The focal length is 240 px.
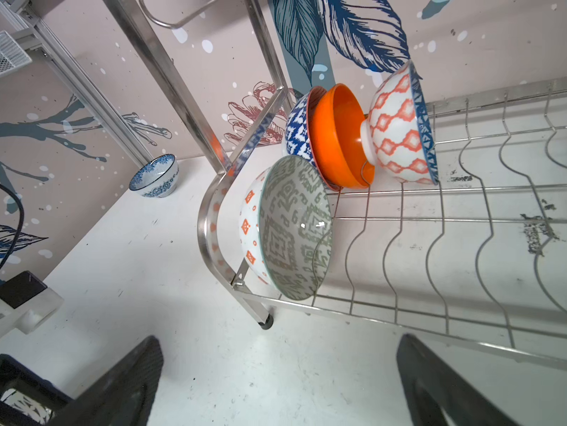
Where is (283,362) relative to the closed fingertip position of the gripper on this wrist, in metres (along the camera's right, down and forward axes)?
(0.002, 0.090, 0.146)

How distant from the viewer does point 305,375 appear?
227mm

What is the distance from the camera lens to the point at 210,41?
0.475m

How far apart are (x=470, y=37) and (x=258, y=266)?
444mm

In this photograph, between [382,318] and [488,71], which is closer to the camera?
[382,318]

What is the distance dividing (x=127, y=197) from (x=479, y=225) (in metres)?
0.743

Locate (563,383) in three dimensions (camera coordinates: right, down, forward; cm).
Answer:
(19.4, 11.0, 16.9)

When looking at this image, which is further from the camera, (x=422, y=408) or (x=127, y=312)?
(x=127, y=312)

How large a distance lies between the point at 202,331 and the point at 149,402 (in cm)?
22.8

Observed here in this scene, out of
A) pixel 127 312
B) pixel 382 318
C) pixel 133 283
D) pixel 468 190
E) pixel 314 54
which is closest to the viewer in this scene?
pixel 382 318

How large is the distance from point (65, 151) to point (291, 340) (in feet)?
2.375

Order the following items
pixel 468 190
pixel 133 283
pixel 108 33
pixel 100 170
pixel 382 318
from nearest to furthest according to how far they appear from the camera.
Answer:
pixel 382 318 < pixel 468 190 < pixel 133 283 < pixel 108 33 < pixel 100 170

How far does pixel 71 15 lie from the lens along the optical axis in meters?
0.513

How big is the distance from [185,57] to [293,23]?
0.252 meters

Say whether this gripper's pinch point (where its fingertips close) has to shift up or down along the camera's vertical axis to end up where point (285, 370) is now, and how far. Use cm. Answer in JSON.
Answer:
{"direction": "down", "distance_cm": 9.5}

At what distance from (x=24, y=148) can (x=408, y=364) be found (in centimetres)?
80.8

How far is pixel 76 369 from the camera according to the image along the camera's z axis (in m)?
0.328

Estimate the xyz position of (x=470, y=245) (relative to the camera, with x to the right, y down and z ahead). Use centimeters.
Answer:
(19.3, 3.1, 24.8)

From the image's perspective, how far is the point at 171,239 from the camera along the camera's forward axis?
44.5 cm

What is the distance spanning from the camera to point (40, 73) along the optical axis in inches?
22.12

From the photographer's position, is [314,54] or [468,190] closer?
[468,190]

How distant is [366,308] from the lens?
245mm

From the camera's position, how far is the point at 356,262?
0.281 m

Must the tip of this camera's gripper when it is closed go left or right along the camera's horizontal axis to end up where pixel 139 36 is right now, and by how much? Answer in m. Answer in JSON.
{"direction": "left", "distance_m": 0.087}

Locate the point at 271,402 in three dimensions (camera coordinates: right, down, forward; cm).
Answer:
(-1.1, 16.4, 22.3)

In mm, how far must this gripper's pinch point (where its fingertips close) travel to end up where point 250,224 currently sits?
93

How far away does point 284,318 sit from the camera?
270 mm
